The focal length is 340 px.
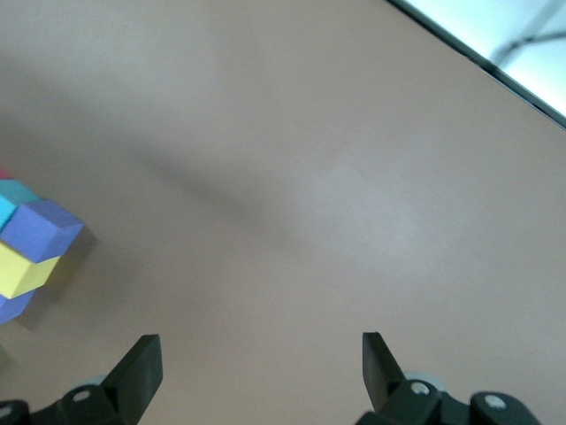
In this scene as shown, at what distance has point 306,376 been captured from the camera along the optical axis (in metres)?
0.528

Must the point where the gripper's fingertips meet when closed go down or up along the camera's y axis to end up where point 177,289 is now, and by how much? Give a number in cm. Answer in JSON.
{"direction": "down", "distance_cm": 5.6}

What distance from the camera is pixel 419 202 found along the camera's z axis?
49.9 cm

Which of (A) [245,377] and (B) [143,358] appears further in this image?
(A) [245,377]

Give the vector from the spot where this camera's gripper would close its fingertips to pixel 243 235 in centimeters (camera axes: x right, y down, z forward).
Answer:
(-5.1, -2.8, 34.7)

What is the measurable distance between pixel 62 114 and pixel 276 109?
1.044ft

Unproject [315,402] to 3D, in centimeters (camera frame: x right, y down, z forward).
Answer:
(4.7, 29.4, 53.1)

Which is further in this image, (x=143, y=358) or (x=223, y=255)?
(x=223, y=255)

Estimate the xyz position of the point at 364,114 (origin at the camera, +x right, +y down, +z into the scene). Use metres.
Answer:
(0.114, -0.143, 0.492)

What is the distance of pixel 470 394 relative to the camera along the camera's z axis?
0.521 meters

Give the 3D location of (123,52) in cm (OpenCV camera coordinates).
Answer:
(-23.6, -23.4, 49.4)

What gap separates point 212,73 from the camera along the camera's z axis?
493mm

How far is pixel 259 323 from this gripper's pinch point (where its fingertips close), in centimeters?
37.5

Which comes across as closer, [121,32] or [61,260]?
[121,32]

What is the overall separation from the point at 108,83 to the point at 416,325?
0.582 meters

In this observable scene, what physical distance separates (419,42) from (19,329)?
745mm

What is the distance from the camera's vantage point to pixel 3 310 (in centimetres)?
47.2

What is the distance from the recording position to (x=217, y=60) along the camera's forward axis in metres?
0.491

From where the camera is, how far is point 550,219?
1.624 ft

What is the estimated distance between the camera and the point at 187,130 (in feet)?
1.642

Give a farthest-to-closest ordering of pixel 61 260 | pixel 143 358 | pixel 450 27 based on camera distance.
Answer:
1. pixel 61 260
2. pixel 450 27
3. pixel 143 358

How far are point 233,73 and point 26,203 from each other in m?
0.336

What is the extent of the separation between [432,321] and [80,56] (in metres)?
0.655

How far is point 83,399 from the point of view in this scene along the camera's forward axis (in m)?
0.101

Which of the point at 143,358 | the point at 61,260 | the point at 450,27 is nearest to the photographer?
the point at 143,358

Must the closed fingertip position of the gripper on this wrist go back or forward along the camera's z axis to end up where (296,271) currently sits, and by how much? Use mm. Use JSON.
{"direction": "forward", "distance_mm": 349}

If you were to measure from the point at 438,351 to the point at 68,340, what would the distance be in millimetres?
575
